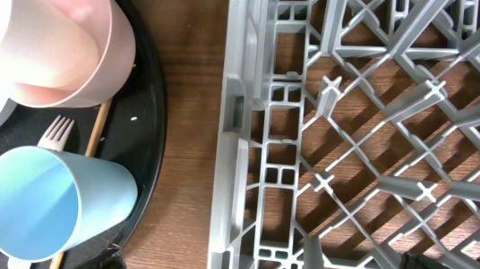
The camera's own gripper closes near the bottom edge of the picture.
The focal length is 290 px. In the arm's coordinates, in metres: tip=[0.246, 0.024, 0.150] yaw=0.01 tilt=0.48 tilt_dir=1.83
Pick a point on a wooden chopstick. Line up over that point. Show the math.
Wooden chopstick: pixel (103, 111)
Spot straight below the gripper: (287, 206)
Offset right in the picture: about -0.173 m
Offset up in the picture: about 0.086 m
Picture right, in the arm's axes = (cos(yaw), sin(yaw)) = (cos(0.01), sin(0.01)) = (1.000, 0.010)
Picture up, in the arm's axes = (-sin(yaw), cos(yaw)) = (-0.010, 1.000)
Move = offset right * picture right + offset up * picture up = -0.173 * (1.000, 0.010) + 0.086 * (-0.010, 1.000) = (-0.174, 0.084) m
New position = tip + move = (0.246, 0.024) + (-0.174, 0.084) = (0.072, 0.108) m
Distance to move = sqrt((-0.174)^2 + 0.084^2) = 0.193 m
Lined up already (within 0.02 m)? 0.193 >= 0.02, so no
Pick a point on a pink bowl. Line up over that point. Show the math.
Pink bowl: pixel (98, 15)
Spot straight below the gripper: (287, 206)
Offset right in the picture: about -0.172 m
Offset up in the picture: about 0.172 m
Picture right, in the arm's axes = (cos(yaw), sin(yaw)) = (cos(0.01), sin(0.01)) = (1.000, 0.010)
Picture up, in the arm's axes = (-sin(yaw), cos(yaw)) = (-0.010, 1.000)
Move = offset right * picture right + offset up * picture up = -0.172 * (1.000, 0.010) + 0.172 * (-0.010, 1.000) = (-0.174, 0.170) m
New position = tip + move = (0.246, 0.024) + (-0.174, 0.170) = (0.072, 0.194) m
Distance to move = sqrt((-0.174)^2 + 0.170^2) = 0.243 m
Lined up already (within 0.02 m)? 0.243 >= 0.02, so no
